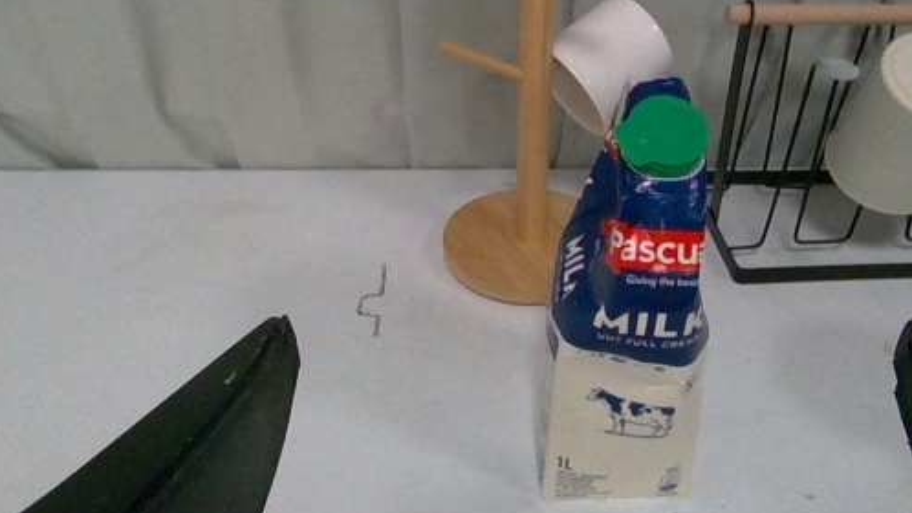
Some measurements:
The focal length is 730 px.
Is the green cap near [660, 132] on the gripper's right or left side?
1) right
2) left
1)
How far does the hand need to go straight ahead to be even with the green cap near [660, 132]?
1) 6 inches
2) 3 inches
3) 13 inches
1)
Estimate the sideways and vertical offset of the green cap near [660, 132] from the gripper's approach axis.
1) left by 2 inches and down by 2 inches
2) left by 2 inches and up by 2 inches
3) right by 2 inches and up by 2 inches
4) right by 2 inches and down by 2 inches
4)
